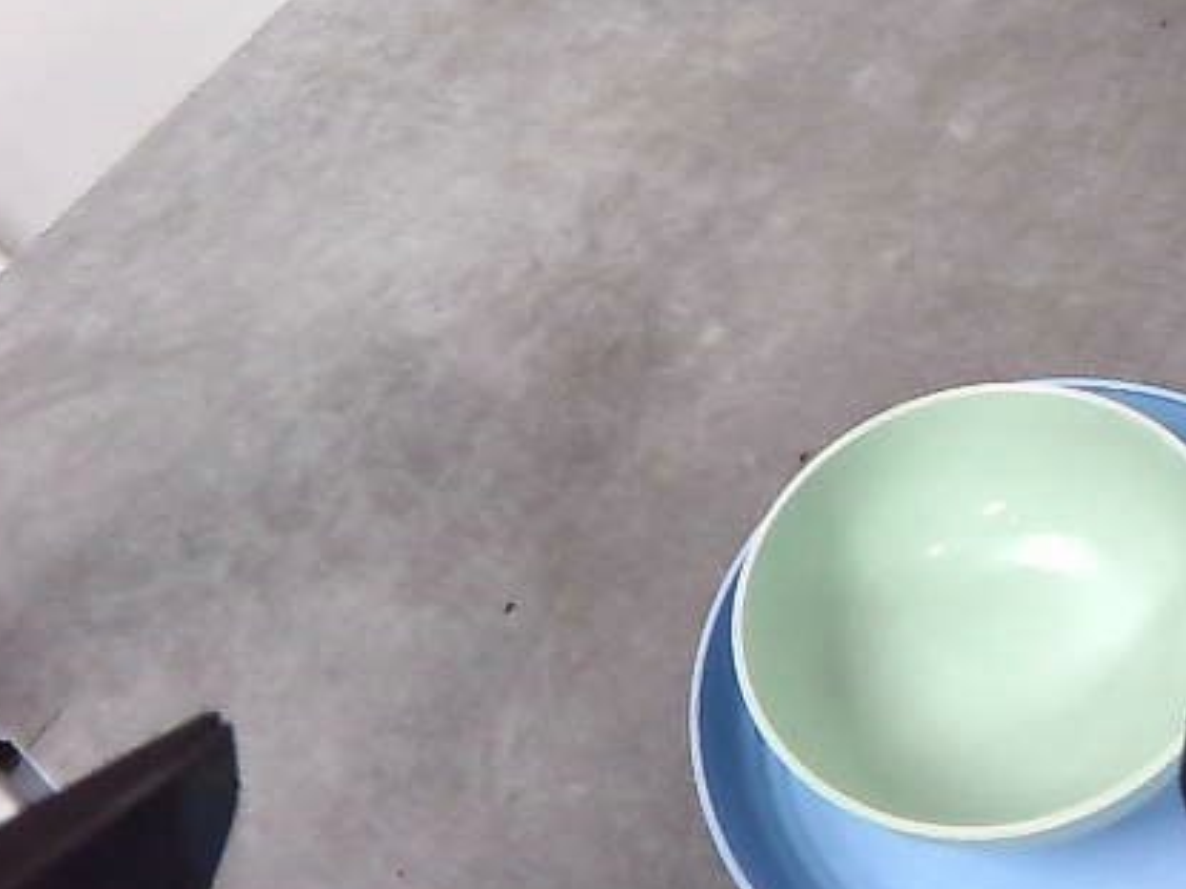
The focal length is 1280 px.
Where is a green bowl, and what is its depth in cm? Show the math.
Position in the image: (993, 596)
Edge pixels: (993, 387), (993, 836)
Apparent size = 836 - 387 = 449 px
True size ≈ 12.7 cm
Depth = focal length · true size / apparent size = 1280 · 12.7 / 449 = 36.2 cm
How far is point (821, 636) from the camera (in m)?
0.387
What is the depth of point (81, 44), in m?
1.359
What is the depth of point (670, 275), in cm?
54.9
